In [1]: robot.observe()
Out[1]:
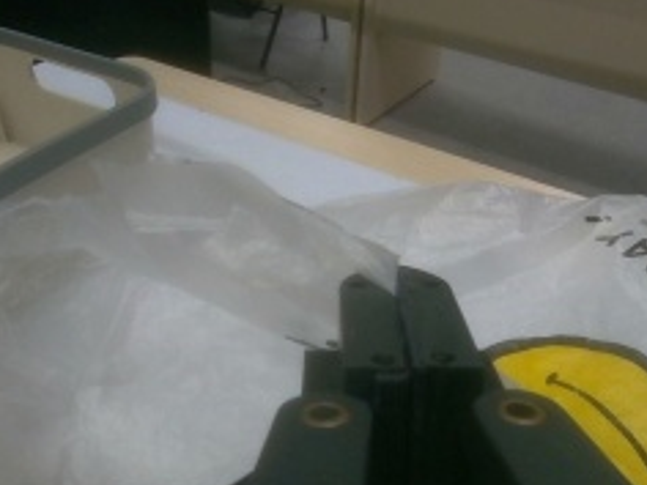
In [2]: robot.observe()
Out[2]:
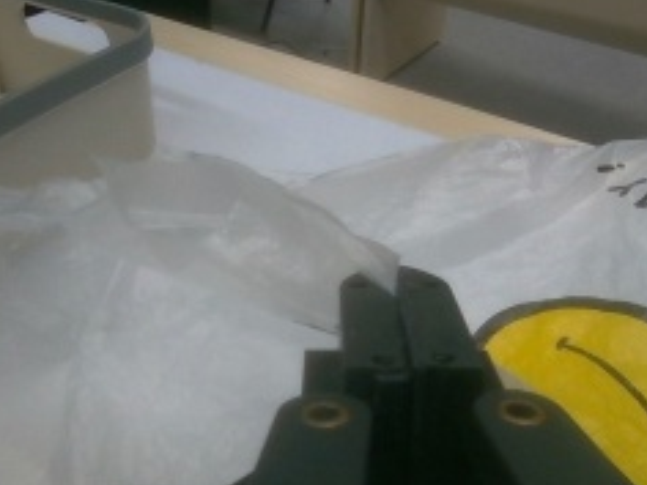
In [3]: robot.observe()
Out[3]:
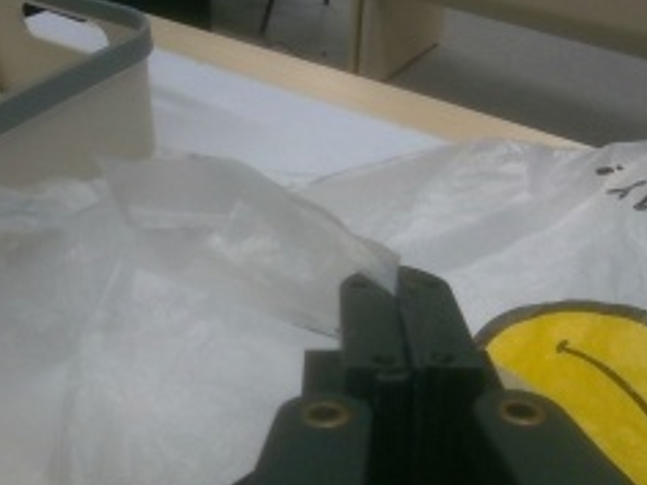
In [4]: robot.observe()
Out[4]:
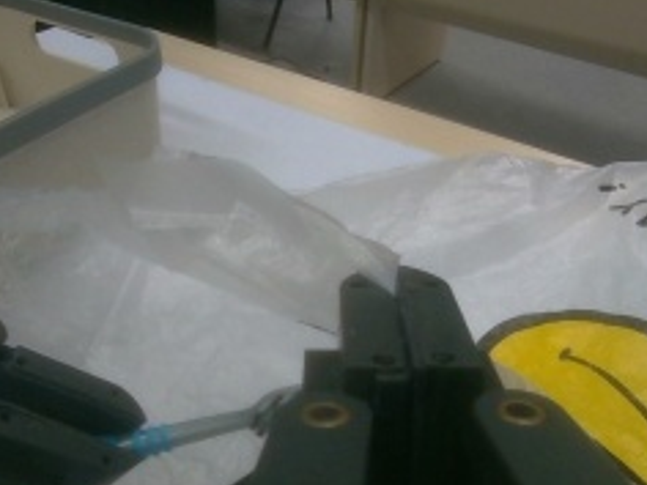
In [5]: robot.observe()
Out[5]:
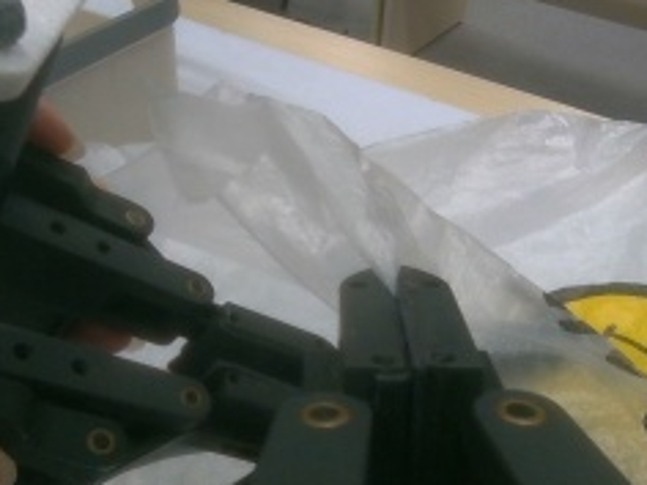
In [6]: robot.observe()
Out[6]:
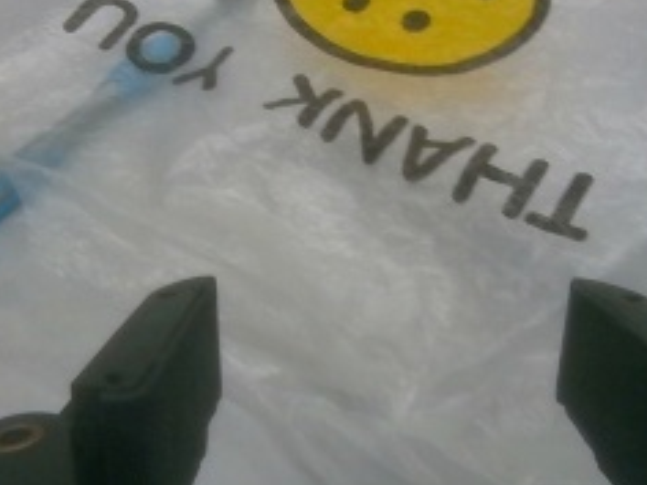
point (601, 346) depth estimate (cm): 9
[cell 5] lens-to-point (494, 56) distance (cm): 210
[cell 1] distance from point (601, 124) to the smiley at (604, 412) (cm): 222
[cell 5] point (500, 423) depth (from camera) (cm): 9
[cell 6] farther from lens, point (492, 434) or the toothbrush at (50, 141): toothbrush at (50, 141)
